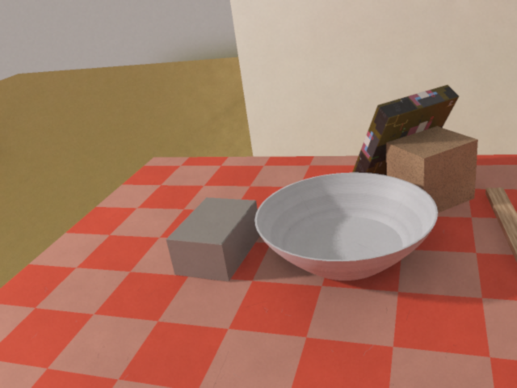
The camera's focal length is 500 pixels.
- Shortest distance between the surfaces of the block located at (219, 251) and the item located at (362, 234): 1cm
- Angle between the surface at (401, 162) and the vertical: 0°
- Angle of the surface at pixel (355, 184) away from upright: 33°
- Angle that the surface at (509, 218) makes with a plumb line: 90°
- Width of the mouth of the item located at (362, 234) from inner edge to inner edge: 11cm
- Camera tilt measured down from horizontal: 26°
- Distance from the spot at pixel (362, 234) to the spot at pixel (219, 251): 10cm
